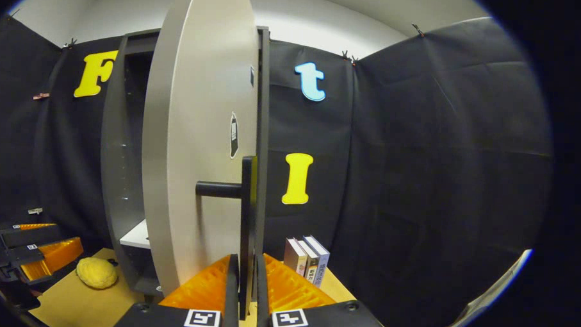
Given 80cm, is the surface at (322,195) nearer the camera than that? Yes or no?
no
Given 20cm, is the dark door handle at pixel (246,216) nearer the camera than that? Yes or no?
yes
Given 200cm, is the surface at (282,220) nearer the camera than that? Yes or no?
yes
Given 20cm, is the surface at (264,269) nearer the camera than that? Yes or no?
yes
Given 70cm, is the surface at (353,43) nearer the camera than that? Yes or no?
no
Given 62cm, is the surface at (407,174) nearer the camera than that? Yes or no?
no
